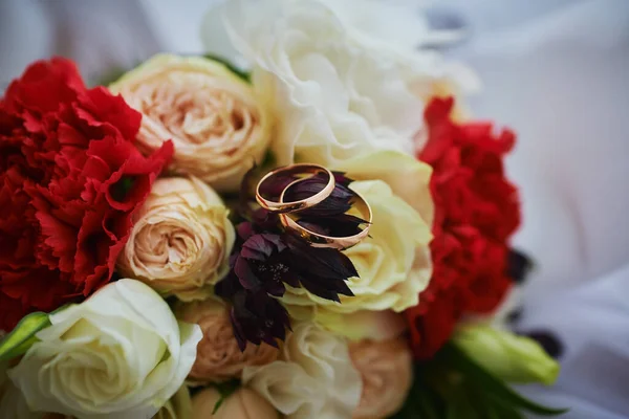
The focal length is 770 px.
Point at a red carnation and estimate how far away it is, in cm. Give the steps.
Pixel: (464, 224)
Edge pixels: (433, 354), (473, 124)
Span in pixels = √((473 − 433)² + (354 − 124)²) = 233 px
Physical span ≈ 6.6 cm
Distance = focal length × physical span / span in pixels = 770 × 6.6 / 233 = 21.8 cm
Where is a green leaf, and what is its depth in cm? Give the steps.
Pixel: (494, 382)
Edge pixels: (440, 351), (557, 415)
Span in pixels = √((557 − 440)² + (415 − 351)²) = 133 px
Physical span ≈ 3.9 cm
Distance = focal length × physical span / span in pixels = 770 × 3.9 / 133 = 22.6 cm
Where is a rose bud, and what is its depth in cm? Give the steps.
Pixel: (198, 117)
Edge pixels: (135, 69), (259, 161)
Span in pixels = √((259 − 135)² + (161 − 69)²) = 154 px
Physical span ≈ 4.0 cm
Distance = focal length × physical span / span in pixels = 770 × 4.0 / 154 = 20.0 cm
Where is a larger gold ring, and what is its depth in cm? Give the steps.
Pixel: (330, 239)
Edge pixels: (282, 224), (369, 226)
Span in pixels = √((369 − 282)² + (226 − 224)²) = 87 px
Physical span ≈ 2.0 cm
Distance = focal length × physical span / span in pixels = 770 × 2.0 / 87 = 17.7 cm
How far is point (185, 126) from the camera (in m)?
0.195
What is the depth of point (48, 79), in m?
0.189
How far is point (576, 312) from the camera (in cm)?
26.0
